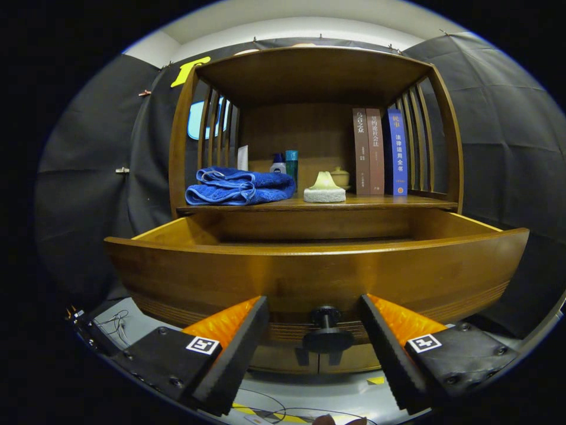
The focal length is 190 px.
Q1. Measure the countertop at (382, 202) to the towel stand small bottles at (285, 163), straight line. (Unit: millimetres)
A1. 336

Q2. Quick sanity check: the spot at (325, 194) more than 240 mm out from the camera? Write 1 for yes and 0 for no.
A2. 1

Q3. What distance separates the towel stand small bottles at (285, 163) from the camera, in millimetres?
A3. 543

Q4. Compute the depth of the wooden drawer at (317, 271) in camera coordinates. (Unit: millimetres)
A4. 128

Q5. Determine whether the countertop at (382, 202) or the folded blue towel at (240, 186) is closer to the camera.
A5. countertop

Q6. Do you think the pale sponge-like block at (324, 190) or the spot at (361, 257) is closer to the camera?
A6. spot at (361, 257)

Q7. Work out how far the pale sponge-like block at (324, 190) is from the spot at (361, 257). (Unit: millimetres)
A7. 202

